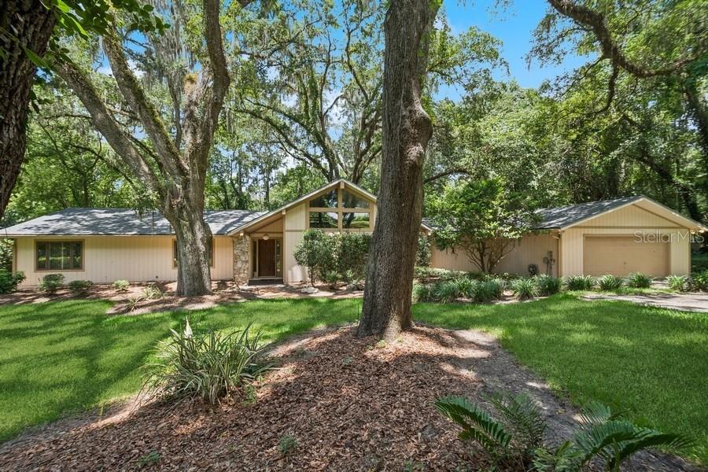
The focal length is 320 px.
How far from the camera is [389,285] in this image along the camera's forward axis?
4.57 metres

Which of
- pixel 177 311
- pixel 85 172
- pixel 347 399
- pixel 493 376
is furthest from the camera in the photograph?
pixel 85 172

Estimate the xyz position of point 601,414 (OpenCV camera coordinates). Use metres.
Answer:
(1.71, 1.23, 2.20)

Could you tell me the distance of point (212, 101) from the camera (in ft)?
33.4

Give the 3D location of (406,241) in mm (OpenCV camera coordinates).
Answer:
(753, 74, 4578)

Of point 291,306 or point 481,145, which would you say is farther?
point 481,145

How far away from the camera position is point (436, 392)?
3.17 meters

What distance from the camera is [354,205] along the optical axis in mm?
14492

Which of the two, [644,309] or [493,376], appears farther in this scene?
[644,309]

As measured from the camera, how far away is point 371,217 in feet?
47.8

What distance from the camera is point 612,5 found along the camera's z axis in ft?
26.1

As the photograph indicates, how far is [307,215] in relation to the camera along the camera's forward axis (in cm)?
1421

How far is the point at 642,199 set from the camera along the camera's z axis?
1278cm

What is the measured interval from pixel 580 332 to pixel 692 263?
647 inches

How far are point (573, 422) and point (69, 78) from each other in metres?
12.7

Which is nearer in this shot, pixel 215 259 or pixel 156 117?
pixel 156 117

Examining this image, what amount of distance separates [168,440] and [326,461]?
147 cm

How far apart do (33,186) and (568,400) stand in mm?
28623

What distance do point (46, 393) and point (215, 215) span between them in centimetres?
1475

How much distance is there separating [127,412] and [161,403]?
0.51 meters

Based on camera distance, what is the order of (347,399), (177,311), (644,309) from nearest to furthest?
(347,399) < (644,309) < (177,311)

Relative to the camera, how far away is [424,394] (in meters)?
3.13

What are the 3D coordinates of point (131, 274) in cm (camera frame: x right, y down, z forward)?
(-1058, 182, 1514)
